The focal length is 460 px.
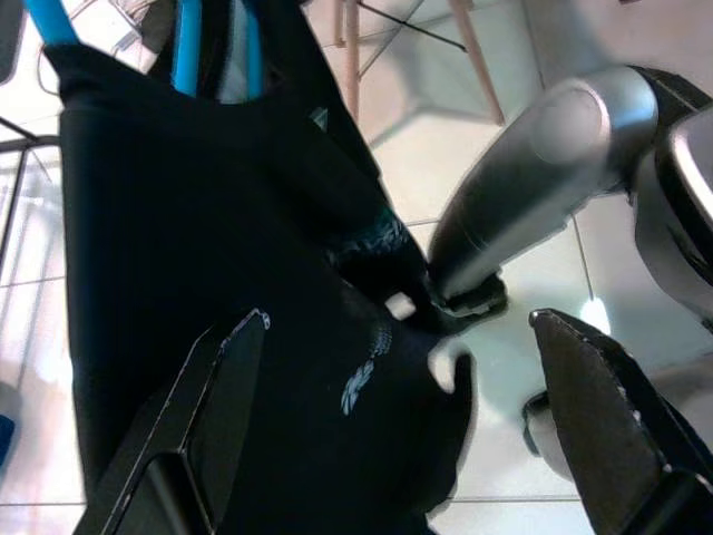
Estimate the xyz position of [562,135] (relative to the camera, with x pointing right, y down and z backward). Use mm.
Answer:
(137, -86, -307)

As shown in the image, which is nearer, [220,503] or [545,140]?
[220,503]

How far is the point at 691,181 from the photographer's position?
0.22 metres

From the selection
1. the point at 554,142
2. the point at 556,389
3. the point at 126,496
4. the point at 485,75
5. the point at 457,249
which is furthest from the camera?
the point at 485,75

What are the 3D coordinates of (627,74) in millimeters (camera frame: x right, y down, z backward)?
(173, -122, -293)

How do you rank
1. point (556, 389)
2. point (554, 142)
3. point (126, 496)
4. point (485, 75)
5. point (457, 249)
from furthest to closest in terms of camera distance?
1. point (485, 75)
2. point (457, 249)
3. point (554, 142)
4. point (556, 389)
5. point (126, 496)

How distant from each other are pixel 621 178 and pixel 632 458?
0.28 m

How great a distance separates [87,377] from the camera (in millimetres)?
90

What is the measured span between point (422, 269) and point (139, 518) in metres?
0.47

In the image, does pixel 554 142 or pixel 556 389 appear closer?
pixel 556 389

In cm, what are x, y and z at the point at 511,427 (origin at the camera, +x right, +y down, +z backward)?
(27.8, 30.4, -83.0)

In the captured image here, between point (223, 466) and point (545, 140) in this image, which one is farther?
point (545, 140)

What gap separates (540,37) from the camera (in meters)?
1.01

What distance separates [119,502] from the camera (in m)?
0.06

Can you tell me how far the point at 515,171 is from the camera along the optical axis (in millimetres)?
352

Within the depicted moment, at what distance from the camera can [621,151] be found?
287 millimetres

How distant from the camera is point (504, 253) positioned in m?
0.44

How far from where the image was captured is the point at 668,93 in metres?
0.28

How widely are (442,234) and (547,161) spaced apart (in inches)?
7.02

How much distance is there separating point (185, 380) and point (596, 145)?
0.29 m

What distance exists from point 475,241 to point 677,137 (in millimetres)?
214

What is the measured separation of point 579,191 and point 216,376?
1.014 feet

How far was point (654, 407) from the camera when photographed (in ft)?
0.25
